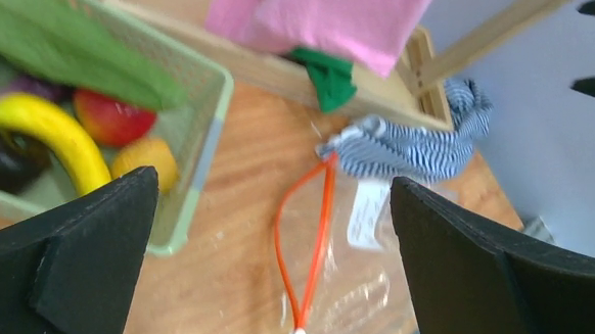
The distance from the fingertips to the banana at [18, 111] is 282 mm.
The distance from the fingertips to the white label is 315 mm.
